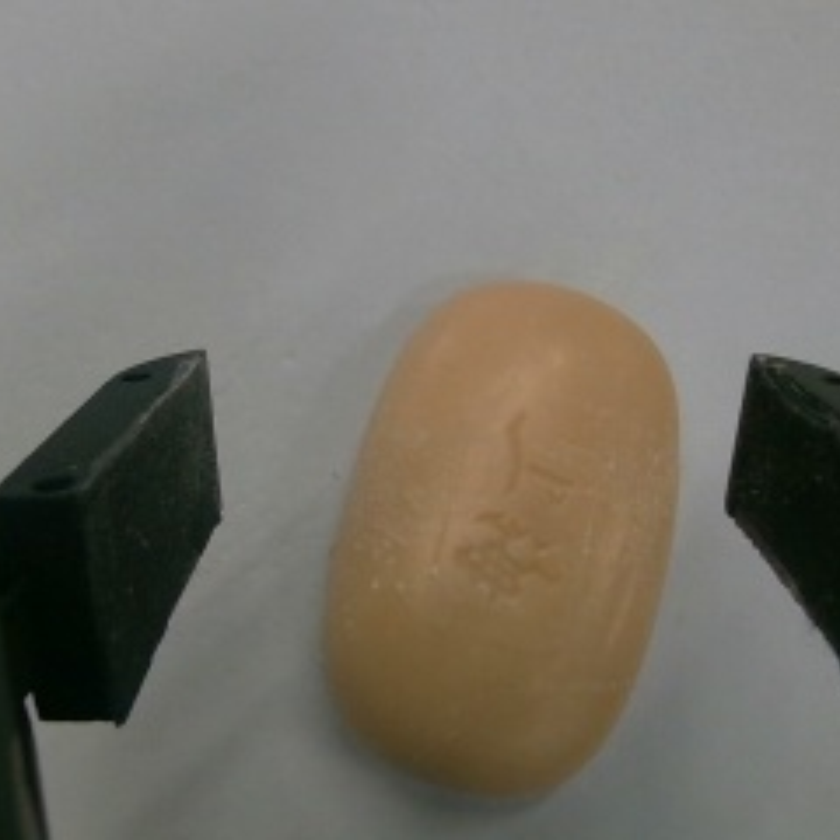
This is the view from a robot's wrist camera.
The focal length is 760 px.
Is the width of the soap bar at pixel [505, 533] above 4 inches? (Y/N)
N.

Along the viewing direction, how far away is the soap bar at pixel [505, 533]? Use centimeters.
Estimated at 12.6 centimeters.

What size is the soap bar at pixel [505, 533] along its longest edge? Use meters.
I'd put the soap bar at pixel [505, 533] at 0.091 meters.

